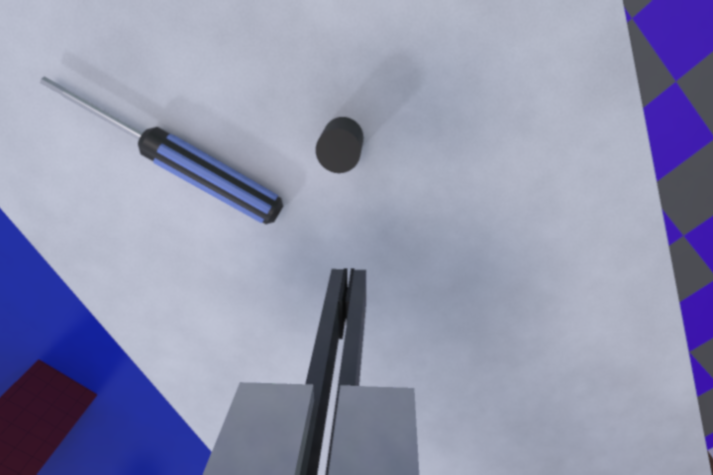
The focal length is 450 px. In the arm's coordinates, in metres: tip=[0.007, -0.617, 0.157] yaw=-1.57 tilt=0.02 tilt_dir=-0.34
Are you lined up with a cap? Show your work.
Cap: at (340, 144)
Going straight down, the gripper lands at: (365, 170)
Offset right in the image: about -0.010 m
Offset up in the image: about 0.019 m
Image right, in the arm's axes = (cos(yaw), sin(yaw)) = (cos(-1.57), sin(-1.57)) = (0.001, -1.000)
Image up, in the arm's axes = (-sin(yaw), cos(yaw)) = (1.000, 0.001)
Move = offset right * image right + offset up * image up = -0.010 * (0.001, -1.000) + 0.019 * (1.000, 0.001) = (0.019, 0.010) m
Target = tip + move = (0.007, -0.617) + (0.019, 0.010) = (0.026, -0.607) m
Distance to move = sqrt(0.019^2 + 0.010^2) = 0.021 m
Lined up (within 0.02 m)? 0.021 >= 0.02, so no
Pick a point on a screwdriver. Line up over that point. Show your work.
Screwdriver: at (190, 163)
Going straight down, the gripper lands at: (365, 170)
Offset right in the image: about -0.080 m
Offset up in the image: about 0.006 m
Image right, in the arm's axes = (cos(yaw), sin(yaw)) = (cos(-1.57), sin(-1.57)) = (0.001, -1.000)
Image up, in the arm's axes = (-sin(yaw), cos(yaw)) = (1.000, 0.001)
Move = offset right * image right + offset up * image up = -0.080 * (0.001, -1.000) + 0.006 * (1.000, 0.001) = (0.006, 0.080) m
Target = tip + move = (0.007, -0.617) + (0.006, 0.080) = (0.013, -0.537) m
Distance to move = sqrt(0.006^2 + 0.080^2) = 0.080 m
Already lined up (within 0.02 m)? 0.080 >= 0.02, so no
